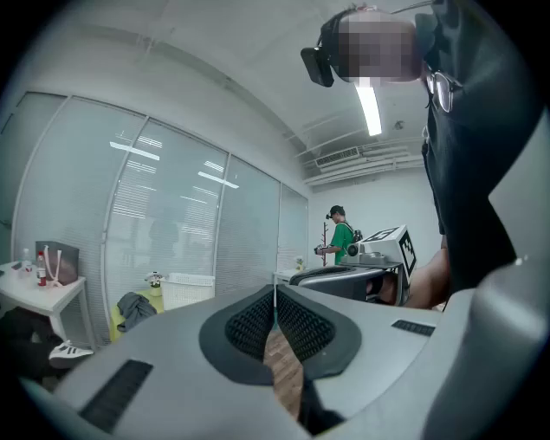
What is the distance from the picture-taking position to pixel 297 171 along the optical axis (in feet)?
9.374

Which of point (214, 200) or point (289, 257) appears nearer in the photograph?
point (214, 200)

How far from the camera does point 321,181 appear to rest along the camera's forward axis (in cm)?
285.7

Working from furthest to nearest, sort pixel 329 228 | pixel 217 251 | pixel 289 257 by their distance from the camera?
pixel 329 228 > pixel 289 257 > pixel 217 251

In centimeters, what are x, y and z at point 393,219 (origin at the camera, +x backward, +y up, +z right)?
(-204.7, 1.6, 231.0)

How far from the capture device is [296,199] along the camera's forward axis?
8.947ft

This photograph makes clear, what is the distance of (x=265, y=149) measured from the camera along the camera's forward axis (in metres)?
2.134

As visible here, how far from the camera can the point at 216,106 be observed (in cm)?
145.6

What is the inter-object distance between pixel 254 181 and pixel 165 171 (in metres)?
1.169

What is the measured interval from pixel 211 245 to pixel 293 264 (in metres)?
1.608

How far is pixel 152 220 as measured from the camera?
3.099 ft

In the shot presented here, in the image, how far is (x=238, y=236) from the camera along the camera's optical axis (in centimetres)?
163.7

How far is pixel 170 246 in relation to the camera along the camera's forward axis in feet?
3.449

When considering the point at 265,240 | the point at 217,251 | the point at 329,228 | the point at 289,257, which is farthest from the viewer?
the point at 329,228

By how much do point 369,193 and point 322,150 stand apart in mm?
1425

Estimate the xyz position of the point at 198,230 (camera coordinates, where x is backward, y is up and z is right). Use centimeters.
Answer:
(-128.5, -11.5, -81.8)

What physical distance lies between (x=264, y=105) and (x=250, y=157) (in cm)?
115.3

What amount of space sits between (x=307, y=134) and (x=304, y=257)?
258.9 cm

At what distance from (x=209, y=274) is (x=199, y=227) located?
53.4cm

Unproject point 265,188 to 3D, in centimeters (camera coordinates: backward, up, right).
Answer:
(-207.3, 51.2, -15.3)

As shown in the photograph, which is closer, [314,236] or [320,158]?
[320,158]

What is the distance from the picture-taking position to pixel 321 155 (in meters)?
2.827

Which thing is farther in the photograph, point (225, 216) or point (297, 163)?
point (297, 163)
